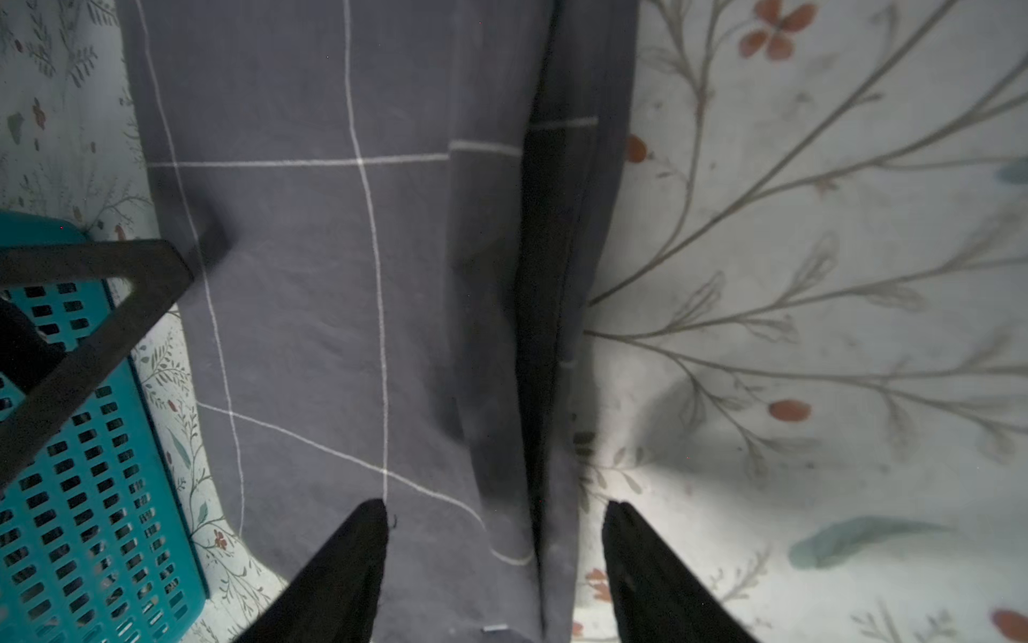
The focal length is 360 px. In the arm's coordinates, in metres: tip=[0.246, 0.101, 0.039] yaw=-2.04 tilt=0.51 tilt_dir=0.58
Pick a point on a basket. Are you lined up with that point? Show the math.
Basket: pixel (98, 568)
Where the gripper would land: (521, 487)
Error right in the image ≈ -0.262 m
Error up in the image ≈ -0.117 m
Image right, in the arm's axes = (cos(yaw), sin(yaw)) = (cos(-2.04), sin(-2.04)) = (-0.452, -0.892)
Image up, in the arm's axes = (-sin(yaw), cos(yaw)) = (0.892, -0.452)
Move = error right × image right + error up × image up = -0.262 × (-0.452, -0.892) + (-0.117) × (0.892, -0.452) = (0.014, 0.287) m
Goal = tip + move = (0.246, 0.101) + (0.014, 0.287) = (0.260, 0.388) m
Distance to move = √(0.014² + 0.287²) = 0.287 m
Lined up (within 0.02 m)? 0.287 ≥ 0.02, so no
